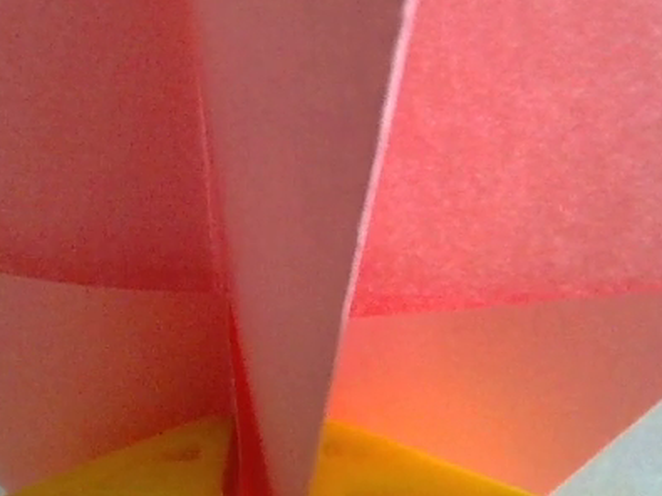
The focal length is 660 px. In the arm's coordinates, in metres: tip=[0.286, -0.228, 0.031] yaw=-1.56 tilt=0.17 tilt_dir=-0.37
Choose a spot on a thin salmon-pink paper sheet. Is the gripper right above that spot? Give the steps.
Thin salmon-pink paper sheet: pixel (188, 96)
Going straight down, the gripper lands at: (261, 448)
Offset right in the image ~ -0.008 m
Offset up in the image ~ 0.048 m
Image right, in the arm's axes = (cos(yaw), sin(yaw)) = (cos(-1.56), sin(-1.56)) = (0.011, -1.000)
Image up, in the arm's axes = (-sin(yaw), cos(yaw)) = (1.000, 0.011)
Move = offset right * image right + offset up * image up = -0.008 * (0.011, -1.000) + 0.048 * (1.000, 0.011) = (0.048, 0.009) m
New position = tip + move = (0.286, -0.228) + (0.048, 0.009) = (0.334, -0.219) m
Distance to move = sqrt(0.048**2 + 0.009**2) = 0.049 m
Lined up (within 0.02 m)? 0.049 >= 0.02, so no
